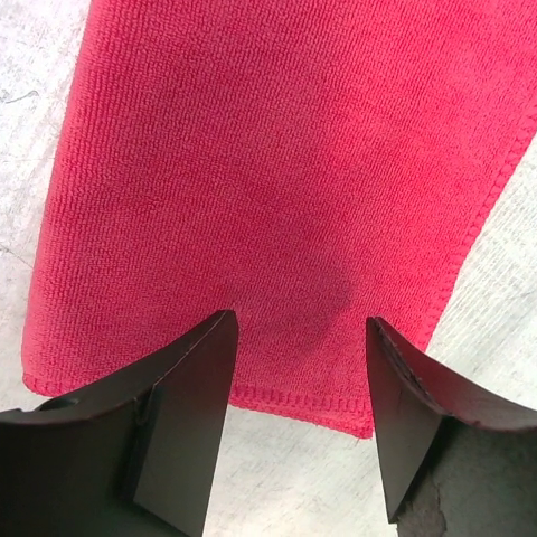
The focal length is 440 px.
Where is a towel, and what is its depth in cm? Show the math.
Location: (295, 165)
Edge pixels: (54, 161), (485, 218)
Span in the image = √((485 - 54)² + (218 - 161)²) = 435 px
Physical span ≈ 14.7 cm
Depth = focal length · physical span / span in the image = 440 · 14.7 / 435 = 14.9 cm
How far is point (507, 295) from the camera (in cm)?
19.5
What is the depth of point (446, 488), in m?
0.062
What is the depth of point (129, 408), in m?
0.069
